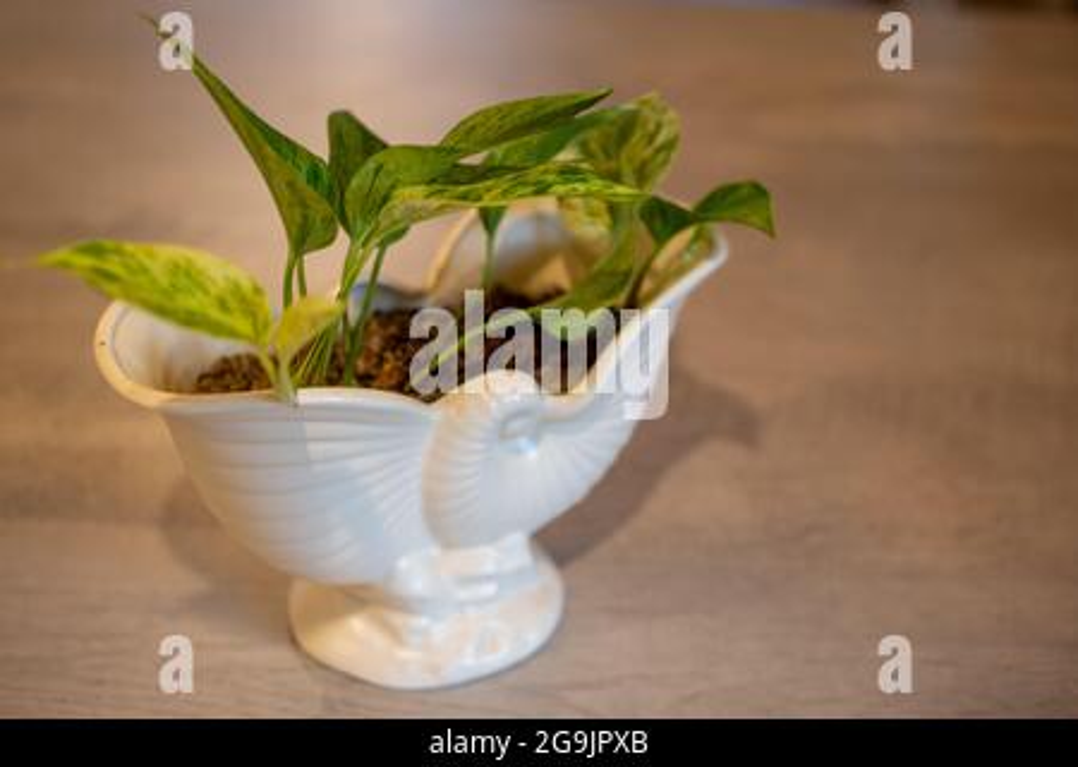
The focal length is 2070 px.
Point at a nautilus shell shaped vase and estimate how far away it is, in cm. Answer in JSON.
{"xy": [403, 473], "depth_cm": 69.2}
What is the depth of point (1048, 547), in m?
0.83
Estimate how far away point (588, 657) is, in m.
0.77
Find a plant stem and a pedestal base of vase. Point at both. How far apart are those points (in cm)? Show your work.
Plant stem: pixel (362, 317), depth: about 70.8 cm
Pedestal base of vase: pixel (427, 633), depth: about 75.6 cm
Offset across the image: about 11.5 cm
Depth offset = 75.6 - 70.8 = 4.8 cm
Straight-line distance = sqrt(offset across the image^2 + depth offset^2) = sqrt(11.5^2 + 4.8^2) = 12.5 cm
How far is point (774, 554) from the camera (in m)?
0.82
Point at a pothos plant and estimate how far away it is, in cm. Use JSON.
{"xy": [415, 195], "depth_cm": 63.3}
